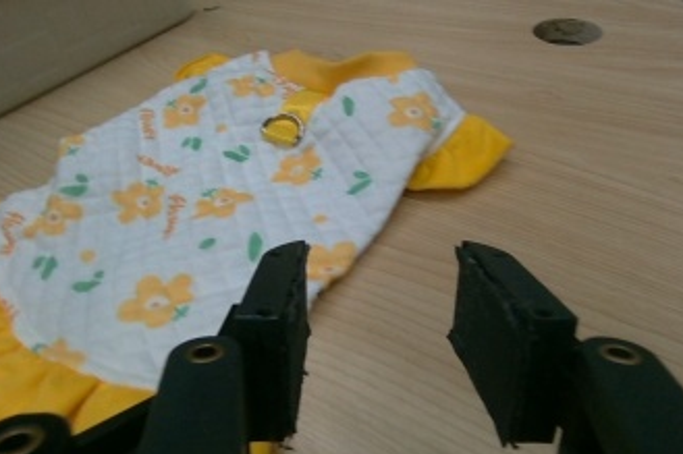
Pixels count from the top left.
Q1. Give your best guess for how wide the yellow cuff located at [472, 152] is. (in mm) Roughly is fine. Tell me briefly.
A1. Roughly 26 millimeters.

